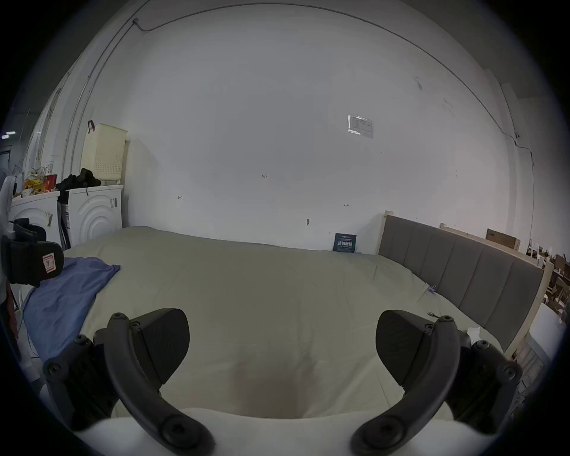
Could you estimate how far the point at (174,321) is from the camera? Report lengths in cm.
6.4 cm
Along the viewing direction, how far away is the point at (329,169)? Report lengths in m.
1.119 m
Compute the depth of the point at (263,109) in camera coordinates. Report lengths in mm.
1015 mm
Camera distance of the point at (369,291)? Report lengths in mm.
606 mm
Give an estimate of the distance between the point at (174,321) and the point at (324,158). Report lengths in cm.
121.6 cm
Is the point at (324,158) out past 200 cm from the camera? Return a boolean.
False
